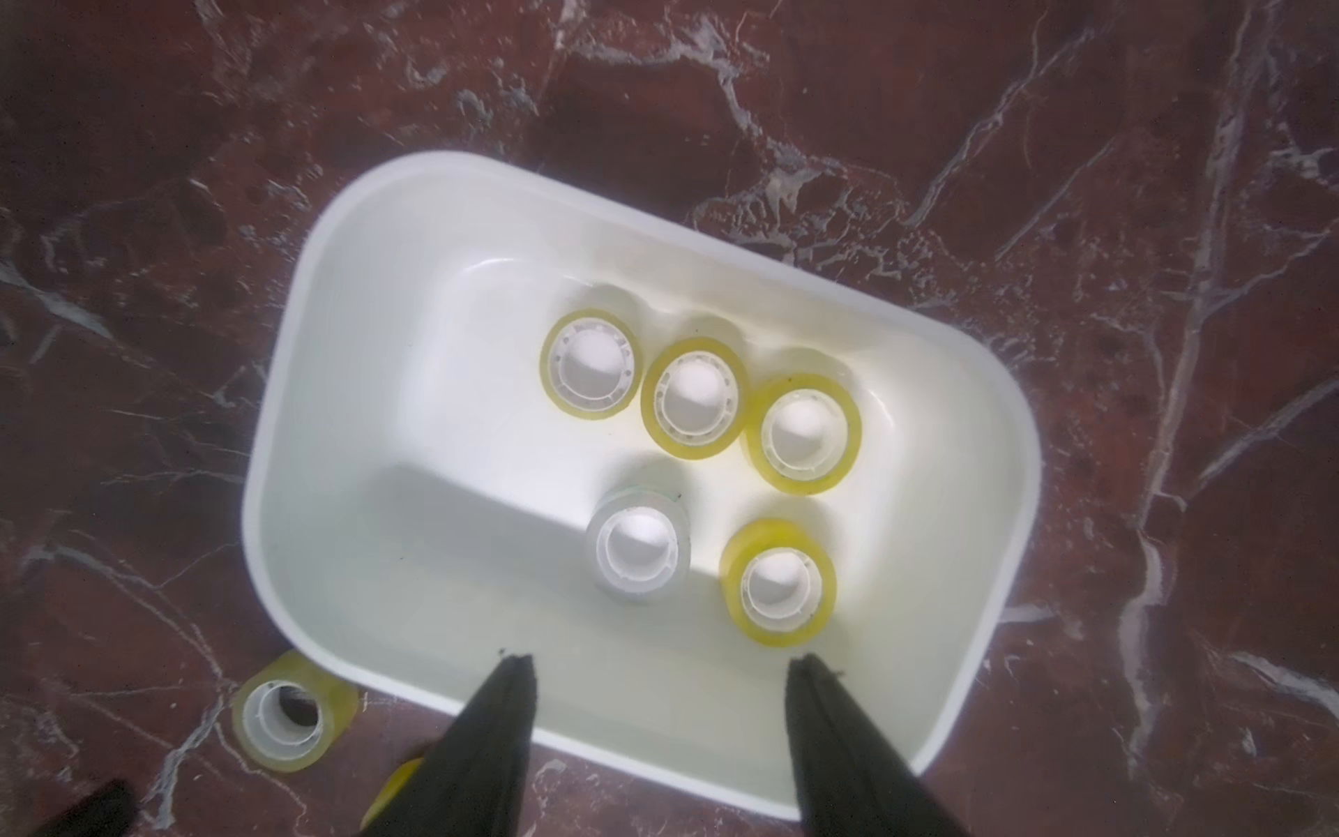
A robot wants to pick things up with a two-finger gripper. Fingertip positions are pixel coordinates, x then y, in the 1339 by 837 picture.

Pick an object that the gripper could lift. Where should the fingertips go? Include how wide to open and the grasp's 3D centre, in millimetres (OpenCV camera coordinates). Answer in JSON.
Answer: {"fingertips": [[566, 529], [711, 543]], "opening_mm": 66, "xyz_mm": [-9, 53, 215]}

